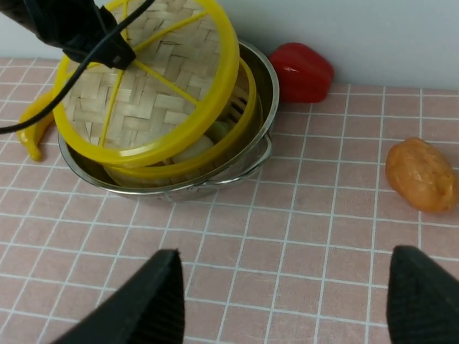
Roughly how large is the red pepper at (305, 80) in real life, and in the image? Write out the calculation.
Physical size ~ 8.2 cm
Edges: (295, 43), (311, 102)
Size in the image = sqrt((311 - 295)**2 + (102 - 43)**2) = 61 px
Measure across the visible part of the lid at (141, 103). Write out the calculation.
Physical size ~ 21.0 cm
Edges: (90, 158), (226, 15)
Size in the image = sqrt((226 - 90)**2 + (158 - 15)**2) = 197 px
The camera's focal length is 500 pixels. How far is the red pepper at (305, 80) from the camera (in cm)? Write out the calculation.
Depth = focal length * physical size / size in the image = 500 * 8.2 / 61 = 67.2 cm
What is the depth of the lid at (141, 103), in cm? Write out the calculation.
Depth = focal length * physical size / size in the image = 500 * 21.0 / 197 = 53.3 cm
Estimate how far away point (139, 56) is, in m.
0.55
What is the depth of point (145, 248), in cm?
59.2
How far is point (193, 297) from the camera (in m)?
0.54
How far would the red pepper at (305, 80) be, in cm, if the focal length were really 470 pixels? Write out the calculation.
Depth = focal length * physical size / size in the image = 470 * 8.2 / 61 = 63.2 cm
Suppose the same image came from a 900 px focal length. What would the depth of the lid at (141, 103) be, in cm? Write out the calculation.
Depth = focal length * physical size / size in the image = 900 * 21.0 / 197 = 95.9 cm
